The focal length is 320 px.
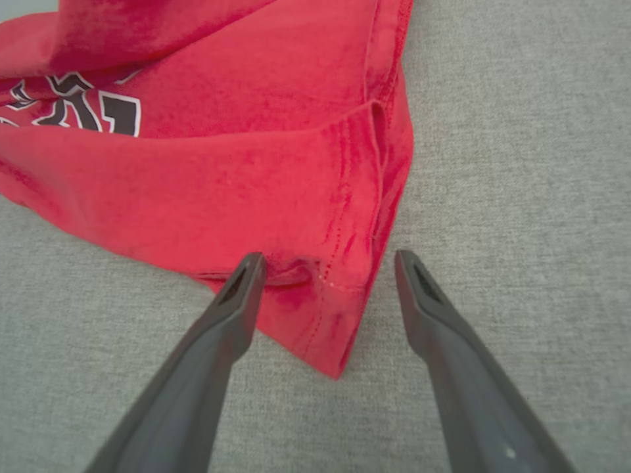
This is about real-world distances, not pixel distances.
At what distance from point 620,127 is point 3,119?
13.25 inches

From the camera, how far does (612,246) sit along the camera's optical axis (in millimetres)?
108

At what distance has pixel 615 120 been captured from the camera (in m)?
0.13

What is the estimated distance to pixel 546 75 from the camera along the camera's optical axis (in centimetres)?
14.4

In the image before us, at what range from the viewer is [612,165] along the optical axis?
120 millimetres

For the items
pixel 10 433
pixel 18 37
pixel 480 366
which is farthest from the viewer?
pixel 18 37

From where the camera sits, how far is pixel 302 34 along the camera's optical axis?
0.15 metres

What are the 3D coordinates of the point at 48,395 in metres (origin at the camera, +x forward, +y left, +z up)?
(0.133, 0.113, -0.067)

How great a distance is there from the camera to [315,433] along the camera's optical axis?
10.6cm

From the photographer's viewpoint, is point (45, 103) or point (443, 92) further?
point (45, 103)

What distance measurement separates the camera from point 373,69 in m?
0.14

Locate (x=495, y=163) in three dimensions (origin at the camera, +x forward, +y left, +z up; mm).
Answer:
(130, -72, 29)

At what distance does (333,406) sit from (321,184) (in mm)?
78

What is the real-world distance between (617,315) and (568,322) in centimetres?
1.5

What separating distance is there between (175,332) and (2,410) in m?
0.09

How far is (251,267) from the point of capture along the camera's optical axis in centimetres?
9.8

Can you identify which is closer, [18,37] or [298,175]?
[298,175]

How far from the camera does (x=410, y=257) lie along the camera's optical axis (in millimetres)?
103

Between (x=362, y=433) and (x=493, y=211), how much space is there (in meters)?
0.09

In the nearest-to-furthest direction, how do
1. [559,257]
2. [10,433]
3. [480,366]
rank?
[480,366] < [559,257] < [10,433]

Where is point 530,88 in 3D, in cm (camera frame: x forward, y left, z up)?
(14.3, -9.7, 6.7)

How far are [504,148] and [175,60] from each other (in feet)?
0.52

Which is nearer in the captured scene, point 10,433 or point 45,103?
point 10,433
